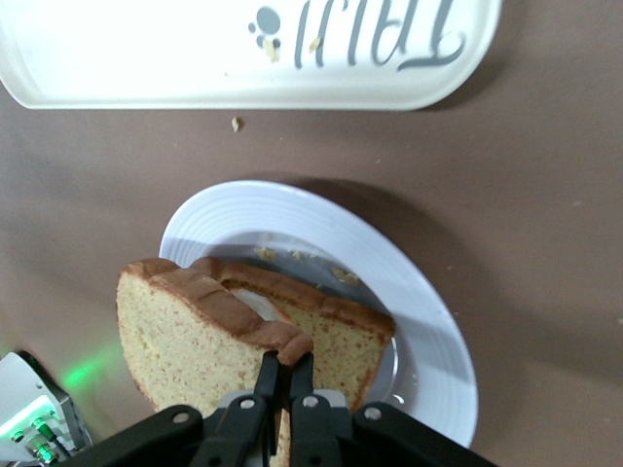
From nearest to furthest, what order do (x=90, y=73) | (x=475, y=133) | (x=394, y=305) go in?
(x=475, y=133) < (x=394, y=305) < (x=90, y=73)

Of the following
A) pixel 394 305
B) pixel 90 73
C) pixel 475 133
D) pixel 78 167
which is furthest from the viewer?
pixel 78 167

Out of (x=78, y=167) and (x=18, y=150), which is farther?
(x=18, y=150)

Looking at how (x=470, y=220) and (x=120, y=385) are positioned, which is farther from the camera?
(x=120, y=385)

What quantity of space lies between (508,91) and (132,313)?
0.21m

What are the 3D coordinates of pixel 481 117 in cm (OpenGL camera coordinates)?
(7.1, 5.0, -15.9)

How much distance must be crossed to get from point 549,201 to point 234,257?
176 millimetres

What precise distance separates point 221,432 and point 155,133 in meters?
0.23

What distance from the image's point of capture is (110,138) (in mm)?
295

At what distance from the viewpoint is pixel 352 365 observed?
195 mm

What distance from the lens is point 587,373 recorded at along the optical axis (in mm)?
178

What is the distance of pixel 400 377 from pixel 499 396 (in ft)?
0.18

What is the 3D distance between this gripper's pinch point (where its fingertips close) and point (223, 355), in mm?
32

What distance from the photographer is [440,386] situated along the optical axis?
188 mm

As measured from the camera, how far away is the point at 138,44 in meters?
0.24

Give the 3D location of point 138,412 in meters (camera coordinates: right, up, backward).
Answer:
(-0.239, -0.242, -0.511)

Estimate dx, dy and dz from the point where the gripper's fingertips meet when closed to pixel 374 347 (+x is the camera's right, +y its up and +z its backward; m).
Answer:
(0.041, 0.003, -0.026)

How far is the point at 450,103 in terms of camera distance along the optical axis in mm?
162

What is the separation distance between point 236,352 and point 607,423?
0.18 meters

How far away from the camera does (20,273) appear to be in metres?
0.53

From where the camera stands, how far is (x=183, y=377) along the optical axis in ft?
0.64

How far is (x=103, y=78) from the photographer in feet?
0.87

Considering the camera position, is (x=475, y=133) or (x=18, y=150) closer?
(x=475, y=133)

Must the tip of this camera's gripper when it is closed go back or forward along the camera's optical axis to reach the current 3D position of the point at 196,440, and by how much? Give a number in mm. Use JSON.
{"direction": "back", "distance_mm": 57}

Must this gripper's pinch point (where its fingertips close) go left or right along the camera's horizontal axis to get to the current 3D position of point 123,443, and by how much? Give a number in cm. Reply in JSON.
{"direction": "left", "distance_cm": 3.9}

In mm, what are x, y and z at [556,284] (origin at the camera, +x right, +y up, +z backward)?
(110, -23, -170)

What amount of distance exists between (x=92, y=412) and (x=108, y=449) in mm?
664
